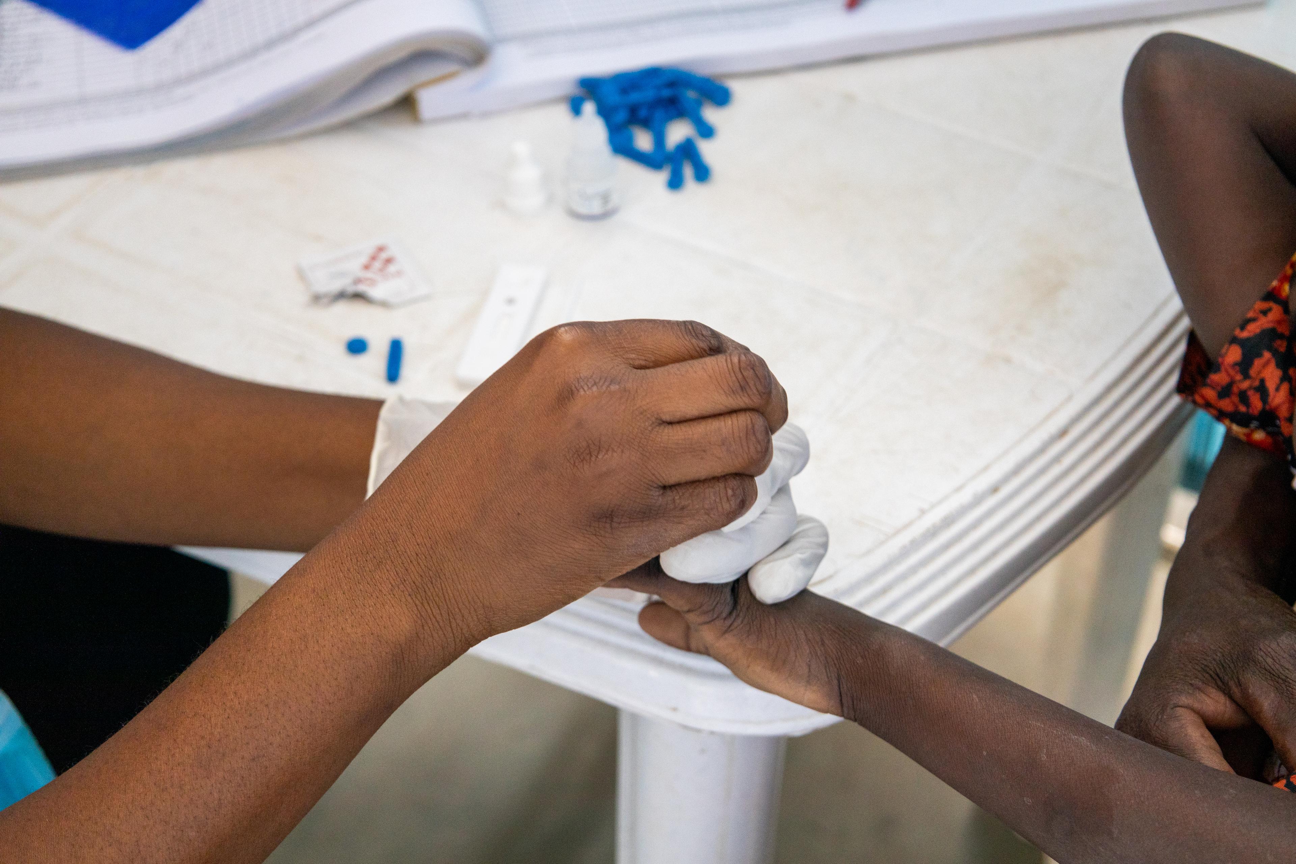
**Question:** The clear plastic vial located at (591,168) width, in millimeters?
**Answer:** 24 mm.

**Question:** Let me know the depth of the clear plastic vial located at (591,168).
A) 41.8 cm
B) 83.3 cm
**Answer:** B

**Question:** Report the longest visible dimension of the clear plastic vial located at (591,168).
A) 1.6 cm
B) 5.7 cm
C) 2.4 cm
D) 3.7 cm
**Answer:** B

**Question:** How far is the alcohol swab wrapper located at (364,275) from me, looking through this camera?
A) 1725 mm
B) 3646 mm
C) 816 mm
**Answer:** C

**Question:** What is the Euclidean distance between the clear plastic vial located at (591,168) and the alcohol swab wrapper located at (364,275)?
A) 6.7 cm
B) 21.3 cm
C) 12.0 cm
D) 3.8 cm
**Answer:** C

